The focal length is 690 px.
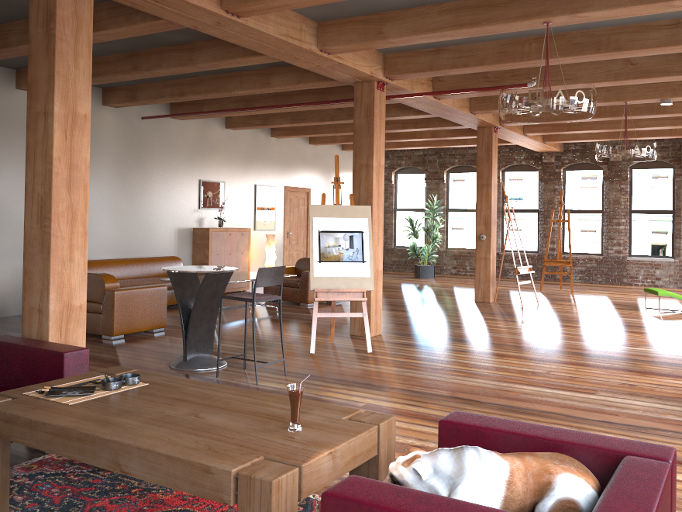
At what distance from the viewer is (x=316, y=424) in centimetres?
289

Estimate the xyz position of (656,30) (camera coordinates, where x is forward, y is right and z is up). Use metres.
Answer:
(6.54, 3.07, 2.19)

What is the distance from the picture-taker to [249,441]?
267 centimetres

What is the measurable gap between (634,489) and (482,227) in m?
10.1

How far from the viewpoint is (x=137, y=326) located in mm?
8087

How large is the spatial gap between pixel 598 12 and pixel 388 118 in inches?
240

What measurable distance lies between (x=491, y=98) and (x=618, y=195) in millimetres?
6472

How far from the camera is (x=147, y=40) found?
764 cm

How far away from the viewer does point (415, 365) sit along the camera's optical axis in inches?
265

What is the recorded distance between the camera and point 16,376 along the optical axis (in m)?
4.30

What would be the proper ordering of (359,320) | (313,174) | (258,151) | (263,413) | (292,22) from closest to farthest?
1. (263,413)
2. (292,22)
3. (359,320)
4. (258,151)
5. (313,174)

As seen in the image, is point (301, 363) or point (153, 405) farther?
point (301, 363)

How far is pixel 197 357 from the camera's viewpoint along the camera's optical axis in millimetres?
6499

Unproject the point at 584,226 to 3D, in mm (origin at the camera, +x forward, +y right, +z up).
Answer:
(16005, 5689, 682)

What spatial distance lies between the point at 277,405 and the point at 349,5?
14.1ft

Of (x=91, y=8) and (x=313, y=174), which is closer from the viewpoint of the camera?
(x=91, y=8)

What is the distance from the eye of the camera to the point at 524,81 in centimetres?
868

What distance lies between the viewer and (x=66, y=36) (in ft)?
14.6

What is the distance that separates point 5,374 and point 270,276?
7.46 ft

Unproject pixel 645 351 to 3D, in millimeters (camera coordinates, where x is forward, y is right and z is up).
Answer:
(7700, 3385, -1058)

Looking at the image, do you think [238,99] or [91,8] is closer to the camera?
[91,8]

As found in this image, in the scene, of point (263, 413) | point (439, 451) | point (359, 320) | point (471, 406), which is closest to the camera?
point (439, 451)

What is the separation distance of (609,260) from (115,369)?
1387 centimetres
